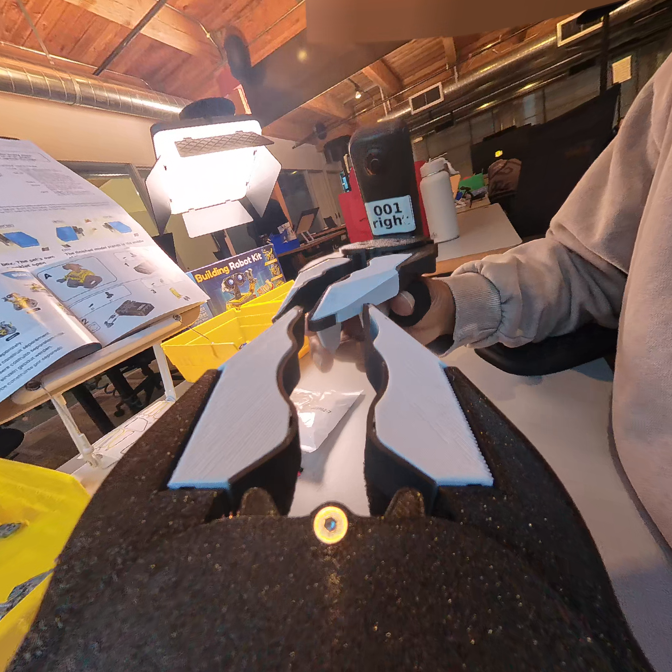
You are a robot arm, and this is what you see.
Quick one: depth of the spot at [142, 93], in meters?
The spot at [142, 93] sits about 3.14 m away.

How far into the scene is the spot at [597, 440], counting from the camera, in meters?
Maybe 0.24 m.

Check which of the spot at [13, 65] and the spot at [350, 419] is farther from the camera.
The spot at [13, 65] is the farther one.

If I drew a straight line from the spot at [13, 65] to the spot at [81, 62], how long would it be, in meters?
My estimate is 1.27 m.

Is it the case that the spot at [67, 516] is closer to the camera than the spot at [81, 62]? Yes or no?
yes

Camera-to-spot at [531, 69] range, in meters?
The spot at [531, 69] sits about 4.90 m away.

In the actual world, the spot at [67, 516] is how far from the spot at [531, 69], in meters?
Around 7.40 m.

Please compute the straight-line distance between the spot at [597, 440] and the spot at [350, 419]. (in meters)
It comes to 0.24 m.

